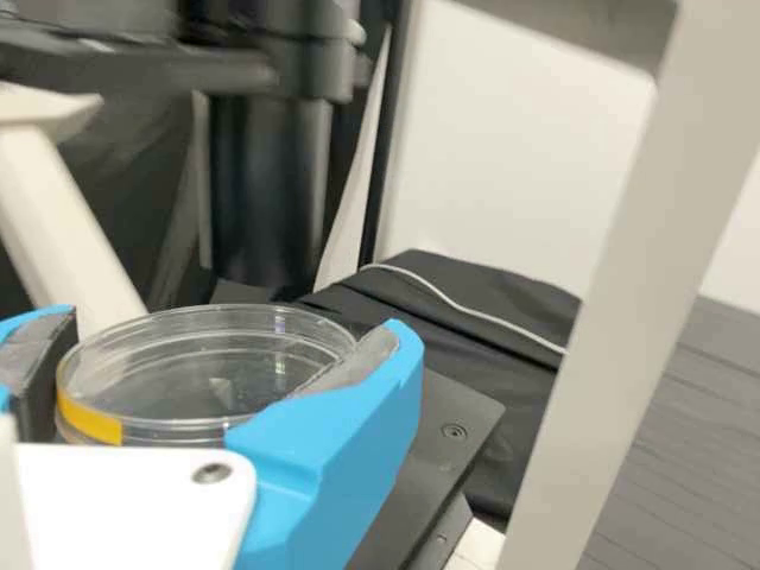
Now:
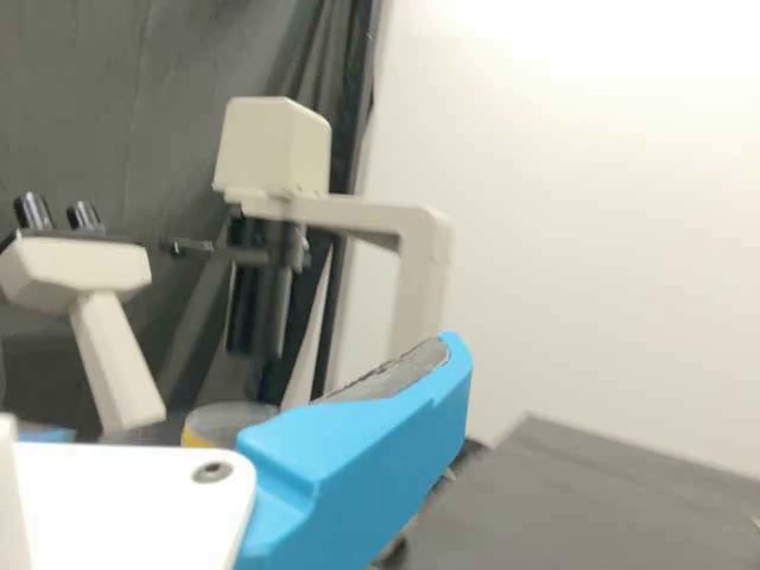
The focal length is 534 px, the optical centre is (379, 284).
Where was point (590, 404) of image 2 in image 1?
[731, 260]
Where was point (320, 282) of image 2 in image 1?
[372, 81]
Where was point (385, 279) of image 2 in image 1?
[460, 78]
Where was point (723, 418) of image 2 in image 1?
out of view
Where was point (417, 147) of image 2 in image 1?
out of view
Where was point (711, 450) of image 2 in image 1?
out of view
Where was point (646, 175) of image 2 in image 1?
out of view
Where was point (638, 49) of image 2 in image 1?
out of view
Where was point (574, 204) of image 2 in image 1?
out of view
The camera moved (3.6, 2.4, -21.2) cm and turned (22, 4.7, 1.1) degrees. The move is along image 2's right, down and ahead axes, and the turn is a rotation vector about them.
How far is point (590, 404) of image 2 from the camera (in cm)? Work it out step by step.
Same point in image 1: (731, 260)
Lens distortion: small
With the camera's turn undone = (731, 260) rotated by (-22, -4.7, -1.1) degrees = (690, 462)
Disparity in x = 690 - 590 = 100 px
Pixels from centre = 690 - 379 = 311 px
Depth = (focal length * move right - pixels from centre * move ahead) / disparity = (534 * 3.6 - 311 * (-21.2)) / 100 = (1922.4 - (-6593.2)) / 100 = 8515.6 / 100 = 85.2 cm
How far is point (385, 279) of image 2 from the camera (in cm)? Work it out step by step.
Same point in image 1: (460, 78)
Lens distortion: small
With the camera's turn undone = (460, 78) rotated by (-22, -4.7, -1.1) degrees = (409, 292)
Disparity in x = 409 - 385 = 24 px
Pixels from centre = 409 - 379 = 30 px
Depth = (focal length * move right - pixels from centre * move ahead) / disparity = (534 * 3.6 - 30 * (-21.2)) / 24 = (1922.4 - (-636)) / 24 = 2558.4 / 24 = 106.6 cm
